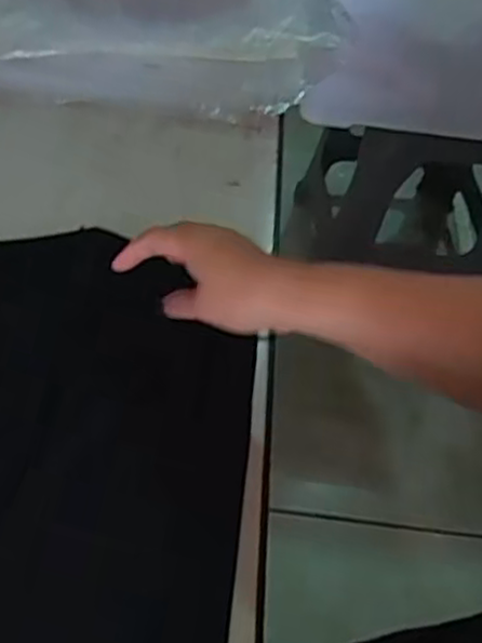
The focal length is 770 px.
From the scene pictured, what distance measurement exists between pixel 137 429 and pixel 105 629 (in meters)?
0.118

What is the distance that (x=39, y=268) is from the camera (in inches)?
23.21

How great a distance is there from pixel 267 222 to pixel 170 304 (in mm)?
174

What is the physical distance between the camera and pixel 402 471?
1.445 m

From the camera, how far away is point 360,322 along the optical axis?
1.505 feet

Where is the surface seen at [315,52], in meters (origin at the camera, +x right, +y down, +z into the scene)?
(0.075, -0.271, 0.747)

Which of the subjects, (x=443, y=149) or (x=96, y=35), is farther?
(x=443, y=149)

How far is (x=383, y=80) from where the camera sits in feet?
3.546

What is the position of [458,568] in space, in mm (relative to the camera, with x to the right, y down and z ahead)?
(323, 360, 1211)

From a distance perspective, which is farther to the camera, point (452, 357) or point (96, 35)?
point (96, 35)

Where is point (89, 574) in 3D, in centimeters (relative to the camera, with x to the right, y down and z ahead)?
(-9.0, 14.6, 47.4)

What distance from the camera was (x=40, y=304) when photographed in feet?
1.874

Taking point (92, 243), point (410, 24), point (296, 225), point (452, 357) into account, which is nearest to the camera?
point (452, 357)

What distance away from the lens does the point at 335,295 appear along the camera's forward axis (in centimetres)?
46.5

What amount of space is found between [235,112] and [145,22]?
5.87 inches

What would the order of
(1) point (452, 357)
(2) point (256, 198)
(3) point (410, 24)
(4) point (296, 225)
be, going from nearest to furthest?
(1) point (452, 357) < (2) point (256, 198) < (3) point (410, 24) < (4) point (296, 225)

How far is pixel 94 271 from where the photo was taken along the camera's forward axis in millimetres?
593

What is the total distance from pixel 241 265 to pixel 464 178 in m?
1.295

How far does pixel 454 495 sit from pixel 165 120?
39.23 inches

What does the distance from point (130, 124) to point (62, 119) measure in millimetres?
61

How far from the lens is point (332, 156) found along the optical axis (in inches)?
62.45

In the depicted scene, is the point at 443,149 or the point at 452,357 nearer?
the point at 452,357

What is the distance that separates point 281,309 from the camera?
471 millimetres
